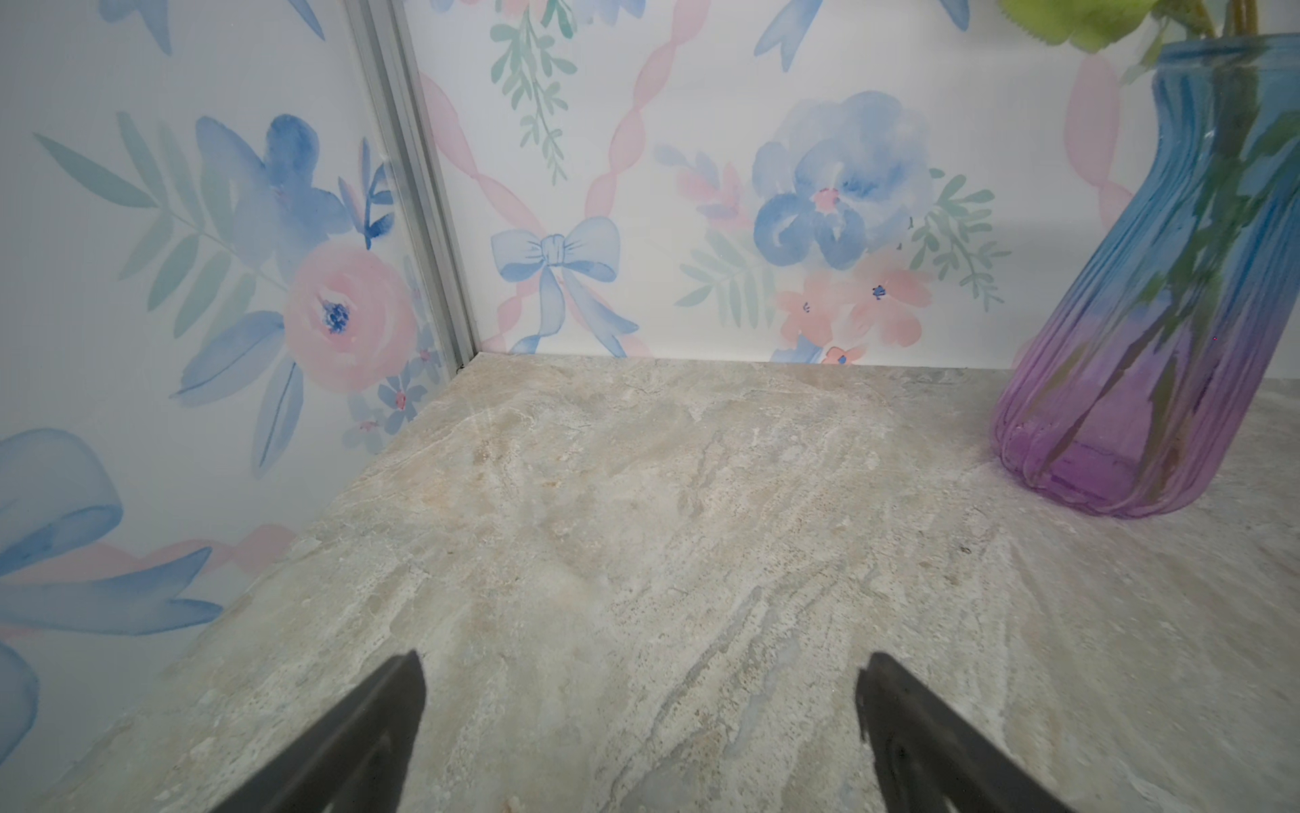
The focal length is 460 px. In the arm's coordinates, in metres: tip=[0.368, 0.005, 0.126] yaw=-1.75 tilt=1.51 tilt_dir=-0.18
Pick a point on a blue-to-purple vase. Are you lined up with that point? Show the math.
Blue-to-purple vase: at (1153, 317)
Spot straight below the gripper: below the picture
Error right in the picture: about 0.272 m
Error up in the picture: about 0.170 m
Picture right, in the arm's axes = (cos(yaw), sin(yaw)) = (cos(-1.75), sin(-1.75)) = (-0.178, -0.984)
Picture up, in the arm's axes = (-sin(yaw), cos(yaw)) = (0.984, -0.178)
Move = error right * picture right + error up * picture up = 0.272 * (-0.178, -0.984) + 0.170 * (0.984, -0.178) = (0.119, -0.298) m
Target = tip + move = (0.368, 0.005) + (0.119, -0.298) = (0.487, -0.293) m
Length of the move = sqrt(0.119^2 + (-0.298)^2) = 0.321 m
Lined up (within 0.02 m)? 0.321 >= 0.02, so no
